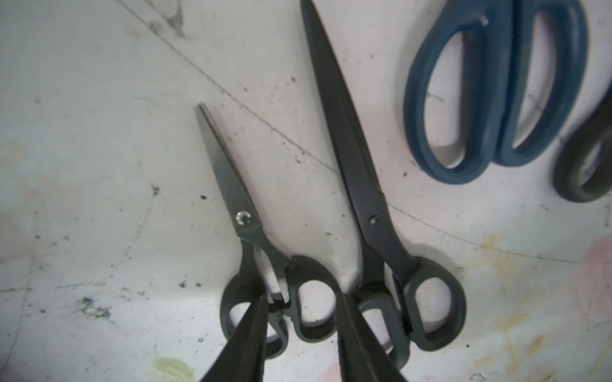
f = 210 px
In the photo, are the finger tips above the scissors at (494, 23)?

no

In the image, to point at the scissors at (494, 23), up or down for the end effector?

up

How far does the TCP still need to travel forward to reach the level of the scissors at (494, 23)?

1.8 cm

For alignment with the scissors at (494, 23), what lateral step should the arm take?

right by 5.9 cm

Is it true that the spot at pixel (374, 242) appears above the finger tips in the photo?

yes

